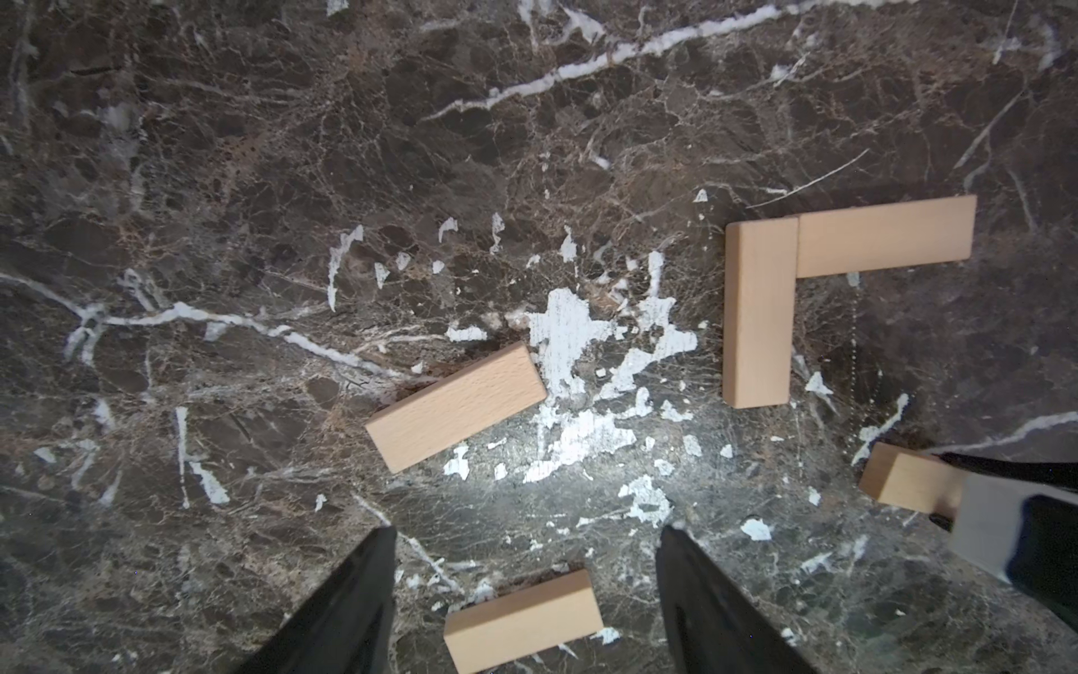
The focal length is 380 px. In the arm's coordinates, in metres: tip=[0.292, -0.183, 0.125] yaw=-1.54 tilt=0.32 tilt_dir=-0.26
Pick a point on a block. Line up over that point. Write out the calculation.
Block: pixel (496, 387)
Spot straight below the gripper: (509, 410)
Error right in the image ≈ -0.007 m
Error up in the image ≈ 0.011 m
Image right, in the arm's axes = (cos(yaw), sin(yaw)) = (cos(-1.54), sin(-1.54)) = (0.031, -1.000)
Image up, in the arm's axes = (-sin(yaw), cos(yaw)) = (1.000, 0.031)
Move = error right * image right + error up * image up = -0.007 * (0.031, -1.000) + 0.011 * (1.000, 0.031) = (0.011, 0.007) m
Target = tip + move = (0.292, -0.183) + (0.011, 0.007) = (0.303, -0.176) m
Distance to move = sqrt(0.011^2 + 0.007^2) = 0.013 m
Lined up to begin with (within 0.02 m)? 0.013 < 0.02, so yes
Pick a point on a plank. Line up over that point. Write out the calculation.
Plank: pixel (761, 244)
Spot straight below the gripper: (509, 410)
Error right in the image ≈ 0.123 m
Error up in the image ≈ 0.076 m
Image right, in the arm's axes = (cos(yaw), sin(yaw)) = (cos(-1.54), sin(-1.54)) = (0.031, -1.000)
Image up, in the arm's axes = (-sin(yaw), cos(yaw)) = (1.000, 0.031)
Move = error right * image right + error up * image up = 0.123 * (0.031, -1.000) + 0.076 * (1.000, 0.031) = (0.080, -0.121) m
Target = tip + move = (0.292, -0.183) + (0.080, -0.121) = (0.372, -0.304) m
Distance to move = sqrt(0.080^2 + (-0.121)^2) = 0.145 m
Lined up to begin with (within 0.02 m)? 0.145 >= 0.02, so no
